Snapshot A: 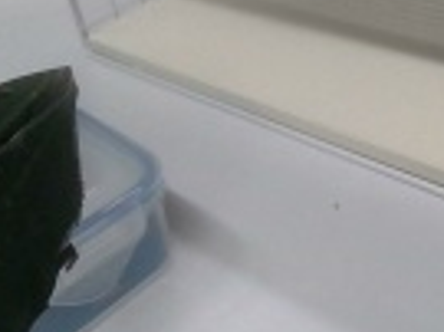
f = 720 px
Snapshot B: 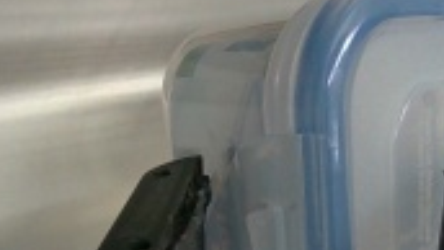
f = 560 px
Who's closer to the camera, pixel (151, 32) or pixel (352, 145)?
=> It's pixel (352, 145).
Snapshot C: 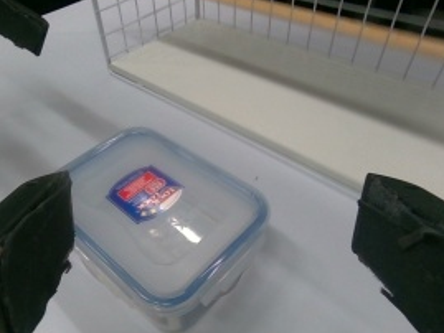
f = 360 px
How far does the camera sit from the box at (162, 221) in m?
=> The box at (162, 221) sits about 0.190 metres away.
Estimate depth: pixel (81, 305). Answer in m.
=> Pixel (81, 305) sits about 0.208 metres away.
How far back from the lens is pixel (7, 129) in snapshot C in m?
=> About 0.332 metres from the camera.
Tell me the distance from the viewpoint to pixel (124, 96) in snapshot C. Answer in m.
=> It's roughly 0.375 metres from the lens.
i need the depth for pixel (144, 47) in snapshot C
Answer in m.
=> 0.426 metres.
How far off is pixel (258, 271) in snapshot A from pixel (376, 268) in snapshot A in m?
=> roughly 0.049 metres
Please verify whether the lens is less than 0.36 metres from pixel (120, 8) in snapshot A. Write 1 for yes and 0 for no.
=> 0
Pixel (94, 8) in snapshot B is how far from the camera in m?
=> 0.207 metres from the camera.
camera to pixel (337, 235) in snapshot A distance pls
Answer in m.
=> That's 0.312 metres.
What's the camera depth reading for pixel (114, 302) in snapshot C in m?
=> About 0.210 metres from the camera.
